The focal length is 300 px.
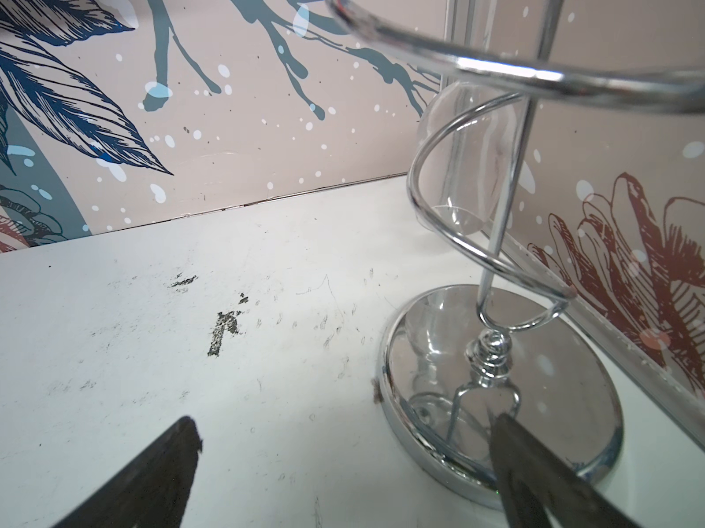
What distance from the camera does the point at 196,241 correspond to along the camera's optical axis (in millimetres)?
372

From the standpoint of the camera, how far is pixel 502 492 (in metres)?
0.090

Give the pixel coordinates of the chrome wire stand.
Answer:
(541, 365)

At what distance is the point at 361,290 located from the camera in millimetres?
289

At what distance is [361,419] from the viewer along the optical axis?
0.652ft

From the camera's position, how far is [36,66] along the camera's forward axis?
33.4 cm

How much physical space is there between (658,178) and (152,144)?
0.546 meters

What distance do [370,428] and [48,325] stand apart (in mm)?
323

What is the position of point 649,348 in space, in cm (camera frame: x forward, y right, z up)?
(26.4, 25.5, -6.8)

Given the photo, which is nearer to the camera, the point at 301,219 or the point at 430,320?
the point at 430,320

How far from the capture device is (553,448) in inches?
6.53

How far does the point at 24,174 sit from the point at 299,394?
1.585 feet

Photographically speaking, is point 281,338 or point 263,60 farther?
point 263,60

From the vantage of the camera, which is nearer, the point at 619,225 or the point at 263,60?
the point at 619,225

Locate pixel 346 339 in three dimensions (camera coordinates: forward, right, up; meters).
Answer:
(0.248, -0.005, -0.059)

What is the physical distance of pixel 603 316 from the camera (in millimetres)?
299

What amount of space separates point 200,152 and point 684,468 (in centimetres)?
54.1

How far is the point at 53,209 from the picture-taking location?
41.2 centimetres
